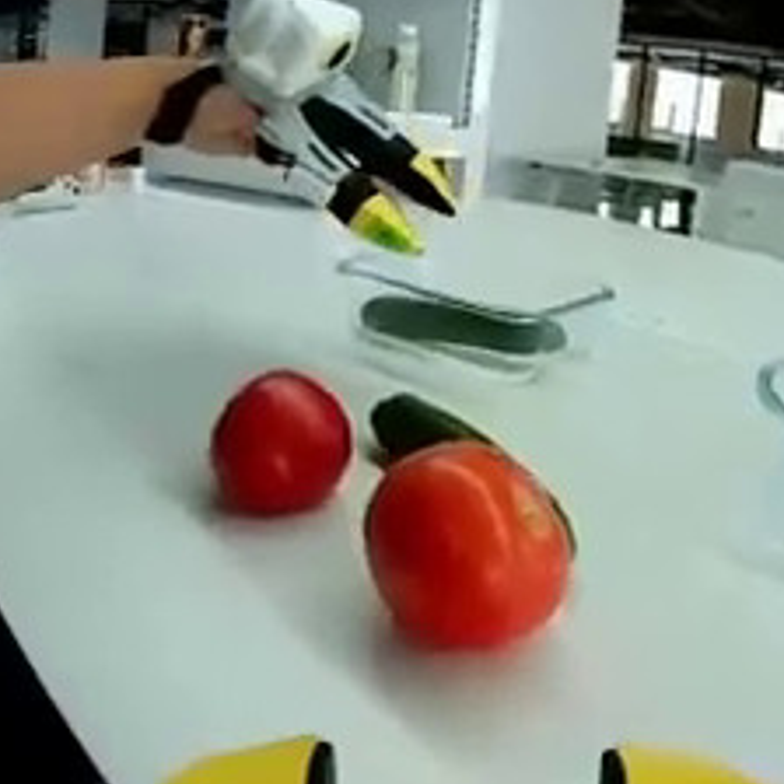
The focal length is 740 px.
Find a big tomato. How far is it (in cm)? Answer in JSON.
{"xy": [470, 551], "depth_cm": 24.2}
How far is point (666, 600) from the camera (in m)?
0.313
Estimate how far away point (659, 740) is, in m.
0.236
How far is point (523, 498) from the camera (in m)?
0.259
